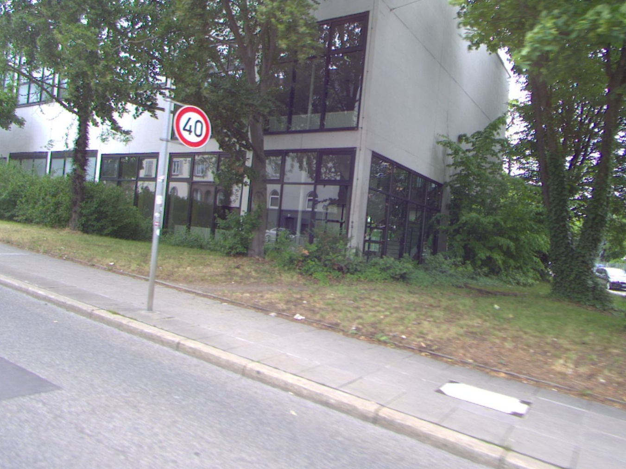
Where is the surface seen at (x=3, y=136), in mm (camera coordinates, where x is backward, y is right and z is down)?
(-27813, -17721, -5427)

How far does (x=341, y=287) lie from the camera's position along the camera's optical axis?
938cm

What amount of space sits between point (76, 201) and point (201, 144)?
11117 millimetres

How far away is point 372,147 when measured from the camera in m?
14.0

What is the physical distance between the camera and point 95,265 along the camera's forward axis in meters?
10.5

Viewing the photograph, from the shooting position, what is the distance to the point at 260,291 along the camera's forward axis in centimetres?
848

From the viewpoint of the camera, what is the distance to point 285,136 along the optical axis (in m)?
15.5

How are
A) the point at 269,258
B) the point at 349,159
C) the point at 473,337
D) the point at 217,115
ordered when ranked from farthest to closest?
1. the point at 349,159
2. the point at 269,258
3. the point at 217,115
4. the point at 473,337

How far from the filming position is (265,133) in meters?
16.0

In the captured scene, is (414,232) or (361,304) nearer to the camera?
(361,304)

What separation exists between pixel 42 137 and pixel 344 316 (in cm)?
2405

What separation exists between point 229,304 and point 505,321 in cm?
472

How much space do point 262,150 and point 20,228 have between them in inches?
349

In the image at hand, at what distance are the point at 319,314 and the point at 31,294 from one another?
14.7 ft

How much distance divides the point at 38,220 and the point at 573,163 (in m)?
22.5

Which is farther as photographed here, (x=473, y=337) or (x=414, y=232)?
(x=414, y=232)

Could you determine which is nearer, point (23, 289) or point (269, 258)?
point (23, 289)

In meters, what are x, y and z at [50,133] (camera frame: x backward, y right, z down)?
(-24.69, -13.44, -4.98)

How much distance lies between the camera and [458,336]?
6375 millimetres

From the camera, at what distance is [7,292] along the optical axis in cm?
755

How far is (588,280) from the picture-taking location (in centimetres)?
1166

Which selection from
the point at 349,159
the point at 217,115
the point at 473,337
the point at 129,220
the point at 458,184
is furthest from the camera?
the point at 458,184

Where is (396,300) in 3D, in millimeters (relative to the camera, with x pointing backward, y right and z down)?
(-8393, 1563, 1183)
